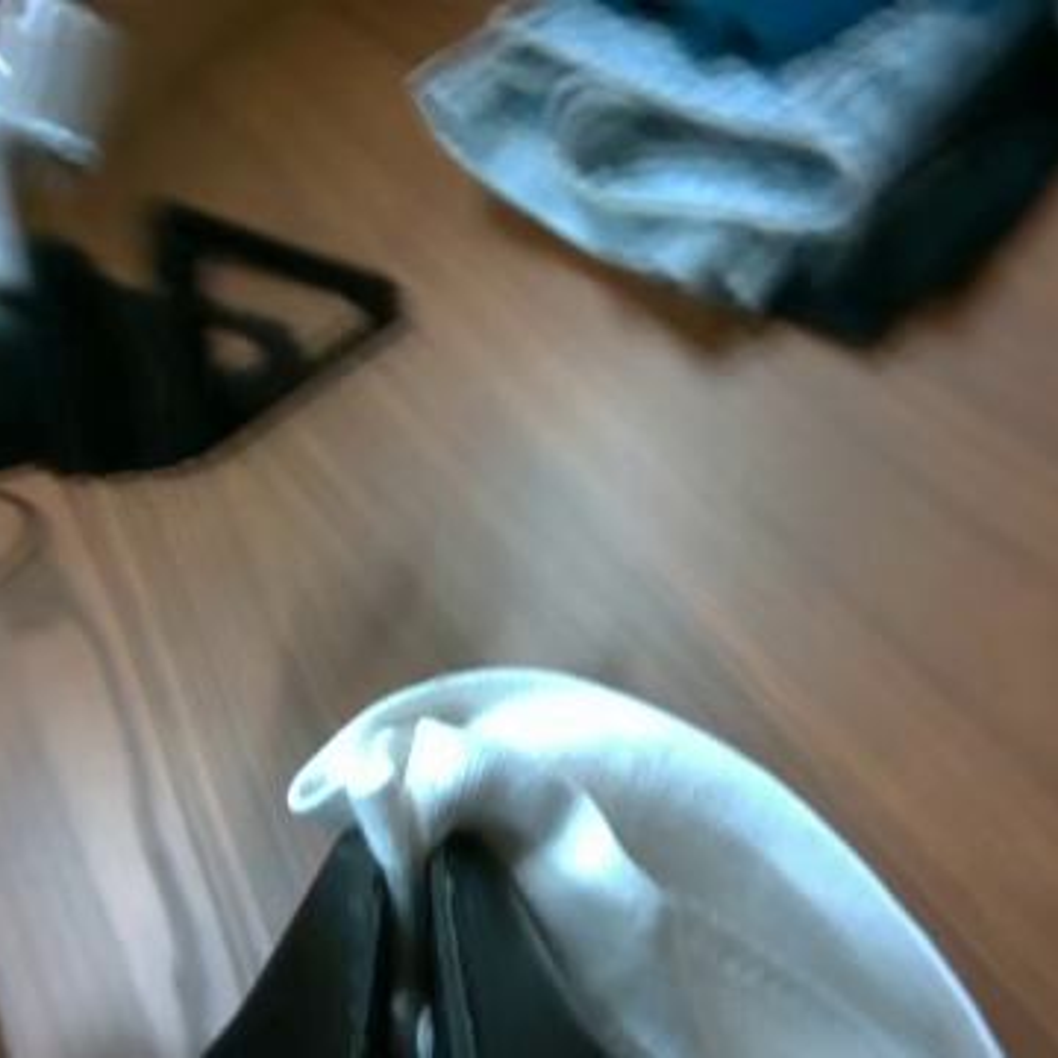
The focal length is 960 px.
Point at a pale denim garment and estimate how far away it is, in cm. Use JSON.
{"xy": [700, 163], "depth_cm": 41.3}
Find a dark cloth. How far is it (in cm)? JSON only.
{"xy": [959, 195], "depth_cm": 38.9}
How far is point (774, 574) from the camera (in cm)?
37.0
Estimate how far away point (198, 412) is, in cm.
23.2
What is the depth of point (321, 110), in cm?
60.7
